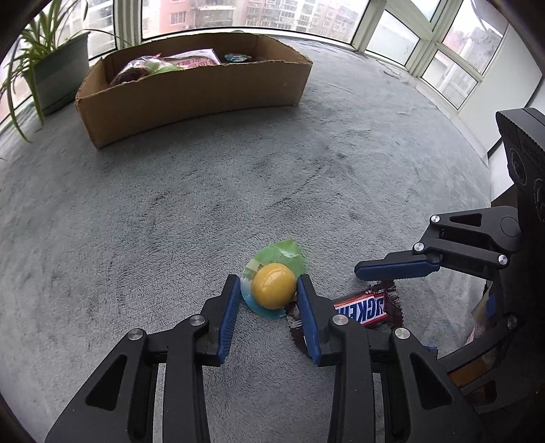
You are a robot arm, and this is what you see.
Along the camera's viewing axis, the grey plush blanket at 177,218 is 139mm out.
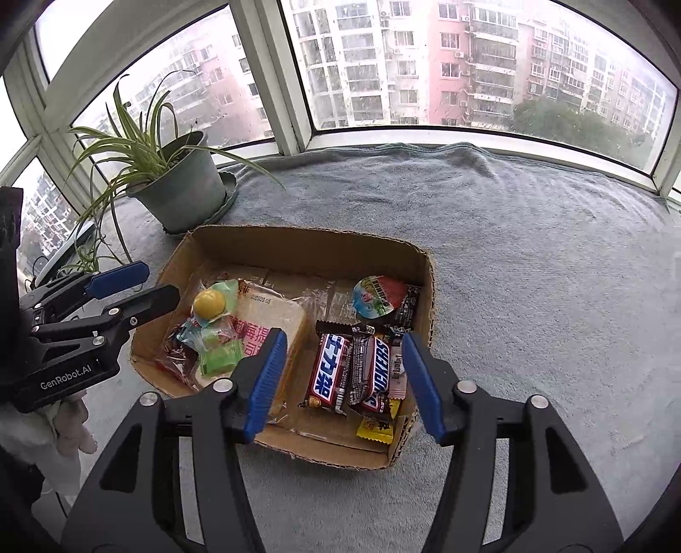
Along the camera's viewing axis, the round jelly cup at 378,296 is 221mm out.
